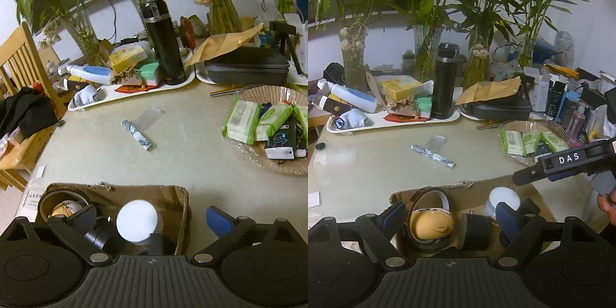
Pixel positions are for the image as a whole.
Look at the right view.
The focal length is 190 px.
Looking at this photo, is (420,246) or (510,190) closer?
(420,246)

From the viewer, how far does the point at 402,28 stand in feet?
3.00

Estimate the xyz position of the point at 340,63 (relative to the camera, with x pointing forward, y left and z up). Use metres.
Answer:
(0.900, 0.730, 0.570)

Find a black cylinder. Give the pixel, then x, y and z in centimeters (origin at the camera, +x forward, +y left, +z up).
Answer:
(477, 231), at (25.7, -2.3, -11.0)

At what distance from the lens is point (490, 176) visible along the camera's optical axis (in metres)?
0.43

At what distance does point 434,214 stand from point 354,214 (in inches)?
6.64

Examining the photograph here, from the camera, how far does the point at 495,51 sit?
1.13 metres

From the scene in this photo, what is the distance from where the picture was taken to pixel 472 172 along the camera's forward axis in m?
0.44

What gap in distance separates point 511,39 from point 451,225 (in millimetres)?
1298

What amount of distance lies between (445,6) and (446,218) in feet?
2.03

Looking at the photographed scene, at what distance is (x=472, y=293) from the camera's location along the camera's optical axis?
44 mm

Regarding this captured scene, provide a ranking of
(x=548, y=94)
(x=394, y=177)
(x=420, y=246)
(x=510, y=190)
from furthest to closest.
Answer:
1. (x=548, y=94)
2. (x=394, y=177)
3. (x=510, y=190)
4. (x=420, y=246)

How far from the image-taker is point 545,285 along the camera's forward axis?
45 mm

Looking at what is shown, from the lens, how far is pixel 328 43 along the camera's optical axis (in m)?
0.79

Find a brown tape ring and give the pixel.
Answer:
(427, 196)

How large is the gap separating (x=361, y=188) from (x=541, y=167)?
336 mm

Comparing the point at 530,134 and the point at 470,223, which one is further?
the point at 530,134

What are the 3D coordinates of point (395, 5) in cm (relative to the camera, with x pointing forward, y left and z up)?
(45.5, 20.7, 49.0)

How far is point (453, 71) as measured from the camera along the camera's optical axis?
0.52 metres
